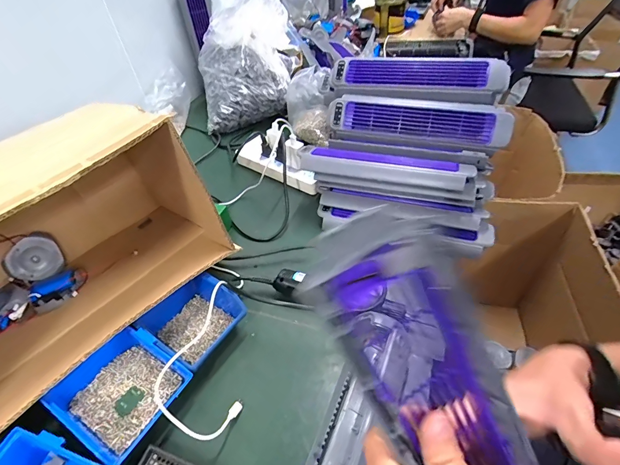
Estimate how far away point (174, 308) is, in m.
0.465
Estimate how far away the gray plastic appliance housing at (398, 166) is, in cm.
59.8
